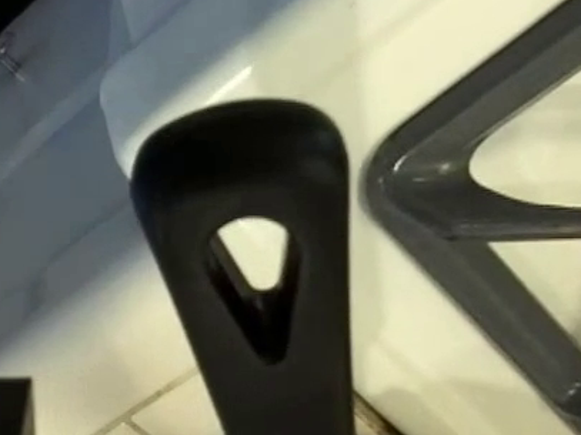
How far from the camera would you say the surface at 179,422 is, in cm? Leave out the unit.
34.6
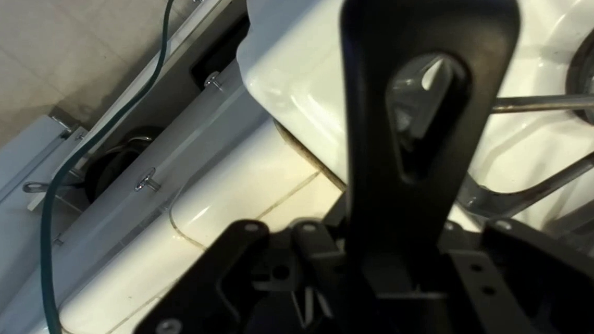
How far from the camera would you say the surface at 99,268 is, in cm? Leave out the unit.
31.4
